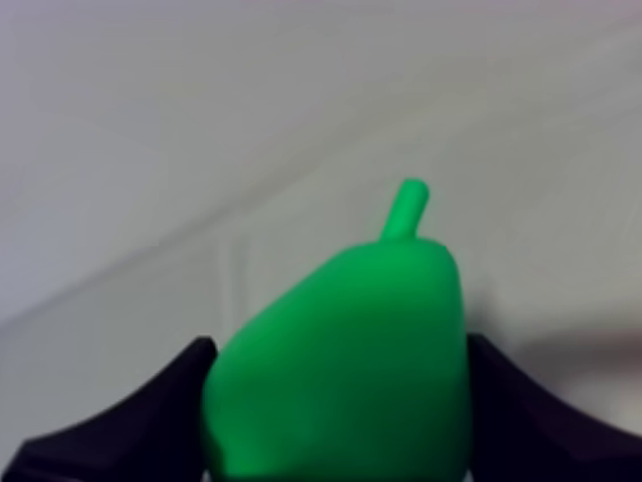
camera-to-pixel [53, 127] distance: 39 centimeters
which farther pixel [72, 353] vs pixel [197, 116]: pixel [72, 353]
range to pixel [591, 233]: 35 centimeters
distance pixel [350, 67] to pixel [197, 116]: 14 centimeters
